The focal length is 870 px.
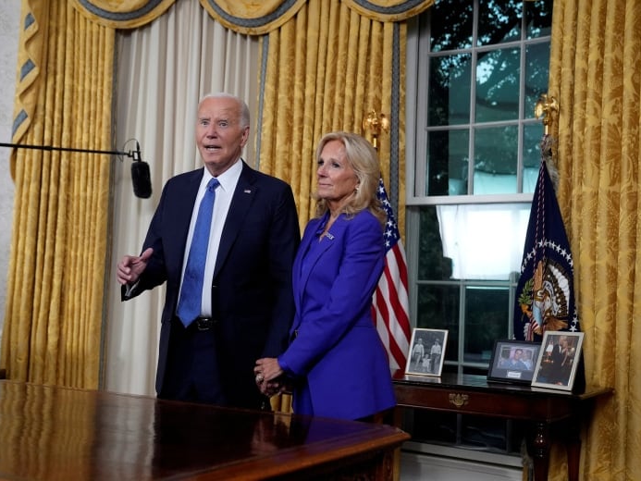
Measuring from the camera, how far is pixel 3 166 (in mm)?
5846

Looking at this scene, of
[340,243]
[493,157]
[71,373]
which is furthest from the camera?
[71,373]

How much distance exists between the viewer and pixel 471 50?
480 cm

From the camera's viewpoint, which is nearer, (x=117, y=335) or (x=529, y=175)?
(x=529, y=175)

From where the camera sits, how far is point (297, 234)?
2.96 metres

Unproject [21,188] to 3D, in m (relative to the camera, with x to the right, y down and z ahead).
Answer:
(-1.92, -0.34, 5.64)

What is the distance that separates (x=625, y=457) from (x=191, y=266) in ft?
7.21

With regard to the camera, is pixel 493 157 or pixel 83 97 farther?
pixel 83 97

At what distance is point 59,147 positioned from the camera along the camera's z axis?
5.44m

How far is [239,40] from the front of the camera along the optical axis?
5.24 m

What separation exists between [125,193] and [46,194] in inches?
19.7

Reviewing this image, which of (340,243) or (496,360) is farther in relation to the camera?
(496,360)

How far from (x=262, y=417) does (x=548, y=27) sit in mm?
3379

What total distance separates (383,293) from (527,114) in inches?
48.5

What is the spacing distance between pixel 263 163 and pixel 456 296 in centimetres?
131

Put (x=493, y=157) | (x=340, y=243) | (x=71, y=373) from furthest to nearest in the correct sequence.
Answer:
(x=71, y=373), (x=493, y=157), (x=340, y=243)

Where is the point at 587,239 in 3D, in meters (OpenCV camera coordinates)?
(1.22, -0.01, 3.99)

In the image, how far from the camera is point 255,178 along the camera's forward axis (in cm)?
295

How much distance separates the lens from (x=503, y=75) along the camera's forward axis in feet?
15.5

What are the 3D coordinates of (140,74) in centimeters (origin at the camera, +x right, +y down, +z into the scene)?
(-116, -107, 566)

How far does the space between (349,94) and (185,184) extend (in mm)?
1920

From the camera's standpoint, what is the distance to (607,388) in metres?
3.86

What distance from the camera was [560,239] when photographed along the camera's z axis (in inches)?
157
